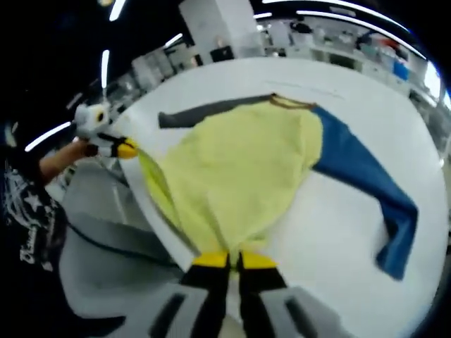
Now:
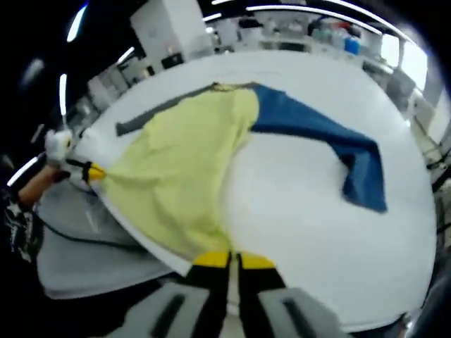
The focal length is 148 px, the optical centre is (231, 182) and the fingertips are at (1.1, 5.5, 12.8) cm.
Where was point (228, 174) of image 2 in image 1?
[284, 214]
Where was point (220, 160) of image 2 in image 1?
[279, 195]
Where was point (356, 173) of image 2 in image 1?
[393, 243]
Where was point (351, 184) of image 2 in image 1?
[385, 252]
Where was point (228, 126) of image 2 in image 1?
[292, 154]
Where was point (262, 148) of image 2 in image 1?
[318, 193]
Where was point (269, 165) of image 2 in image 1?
[323, 217]
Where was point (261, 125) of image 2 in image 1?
[323, 164]
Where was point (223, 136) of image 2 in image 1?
[285, 165]
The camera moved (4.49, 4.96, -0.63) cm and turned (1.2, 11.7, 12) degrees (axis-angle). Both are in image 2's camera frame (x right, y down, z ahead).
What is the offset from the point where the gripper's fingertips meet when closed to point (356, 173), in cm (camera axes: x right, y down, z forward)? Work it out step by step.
In image 1: (393, 243)
Lens distortion: too large to triangulate
Depth ≈ 14.1 cm
Right of the camera ≈ 16.3 cm
Down from the camera ≈ -1.1 cm
From the fingertips = (right, down, depth) − fingertips = (16.3, -1.1, 14.1) − (1.1, 5.5, 12.8) = (15.2, -6.6, 1.3) cm
Between the fingers? no
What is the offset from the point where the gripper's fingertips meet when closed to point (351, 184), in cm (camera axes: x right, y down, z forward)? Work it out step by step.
In image 1: (385, 252)
Lens distortion: too large to triangulate
Depth ≈ 14.2 cm
Right of the camera ≈ 15.1 cm
Down from the camera ≈ 0.2 cm
From the fingertips = (right, down, depth) − fingertips = (15.1, 0.2, 14.2) − (1.1, 5.5, 12.8) = (14.0, -5.3, 1.4) cm
Between the fingers? no
